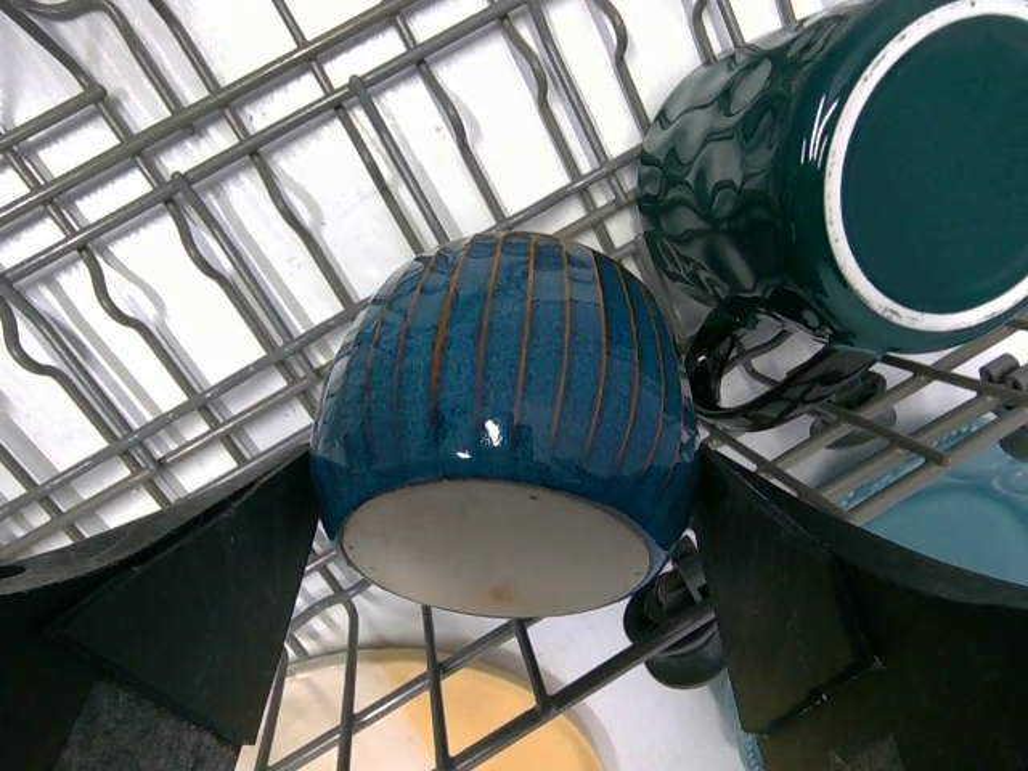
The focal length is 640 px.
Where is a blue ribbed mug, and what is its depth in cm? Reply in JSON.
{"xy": [505, 442], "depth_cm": 10.8}
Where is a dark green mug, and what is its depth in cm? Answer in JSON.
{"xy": [832, 172], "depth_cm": 12.7}
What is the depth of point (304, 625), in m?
0.23
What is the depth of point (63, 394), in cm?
19.7
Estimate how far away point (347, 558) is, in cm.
13.2
